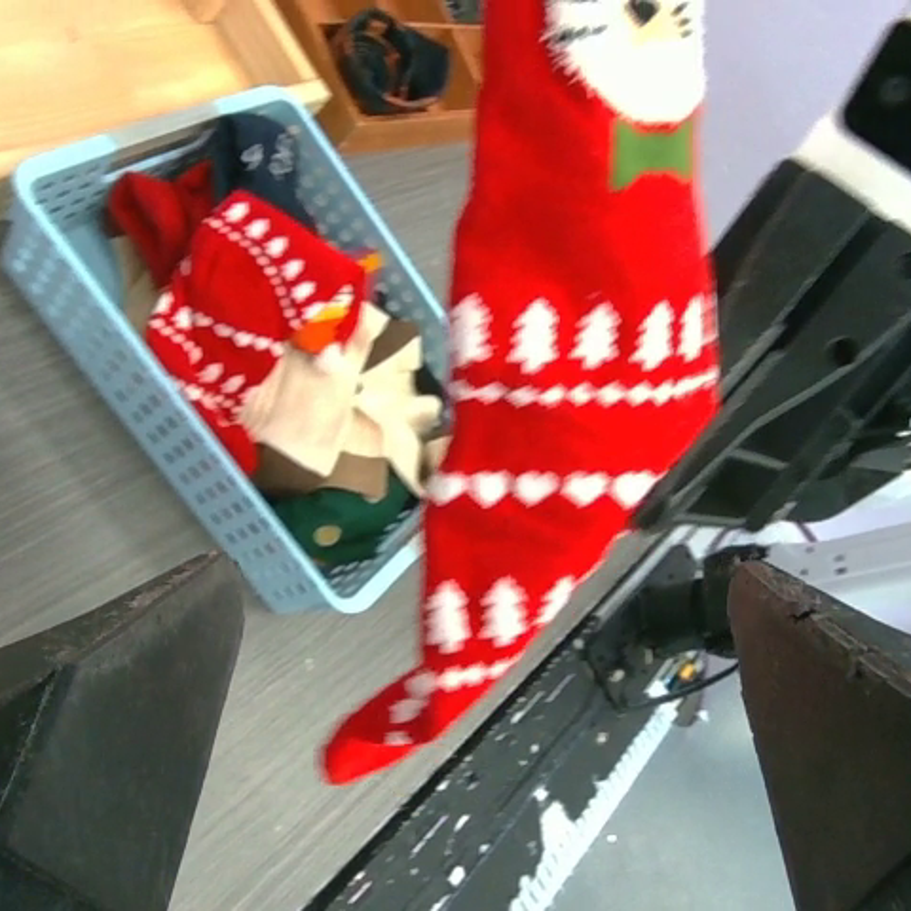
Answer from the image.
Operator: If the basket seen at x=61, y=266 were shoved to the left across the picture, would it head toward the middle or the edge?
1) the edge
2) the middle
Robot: 1) the edge
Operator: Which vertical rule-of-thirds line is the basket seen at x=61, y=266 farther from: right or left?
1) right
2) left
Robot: 1) right
